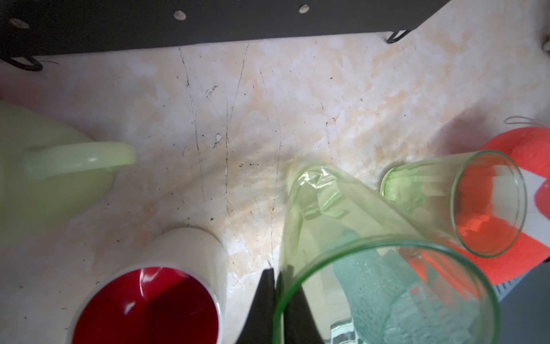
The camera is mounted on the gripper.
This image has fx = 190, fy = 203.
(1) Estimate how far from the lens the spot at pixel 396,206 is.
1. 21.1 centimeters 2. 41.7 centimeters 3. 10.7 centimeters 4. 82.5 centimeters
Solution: 1.
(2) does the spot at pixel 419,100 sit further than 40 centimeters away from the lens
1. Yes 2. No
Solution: 2.
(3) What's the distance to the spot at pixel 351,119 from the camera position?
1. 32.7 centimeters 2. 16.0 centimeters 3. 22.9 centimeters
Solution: 3.
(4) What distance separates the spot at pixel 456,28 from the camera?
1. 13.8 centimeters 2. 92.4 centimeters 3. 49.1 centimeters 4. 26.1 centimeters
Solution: 4.
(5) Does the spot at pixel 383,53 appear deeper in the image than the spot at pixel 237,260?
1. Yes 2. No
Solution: 1.
